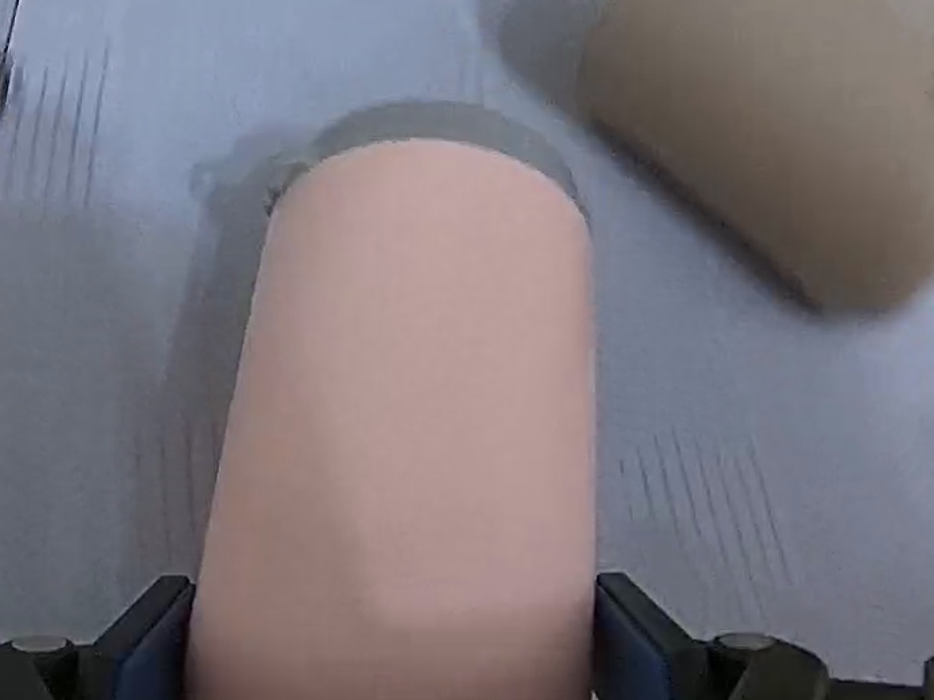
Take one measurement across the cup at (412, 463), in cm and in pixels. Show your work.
Actual size ≈ 5.4 cm
Edges: (220, 454), (596, 473)
Size in pixels = √((596 - 220)² + (473 - 454)²) = 376 px
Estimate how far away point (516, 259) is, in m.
0.152
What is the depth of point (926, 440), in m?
0.236
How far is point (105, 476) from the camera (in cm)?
18.8
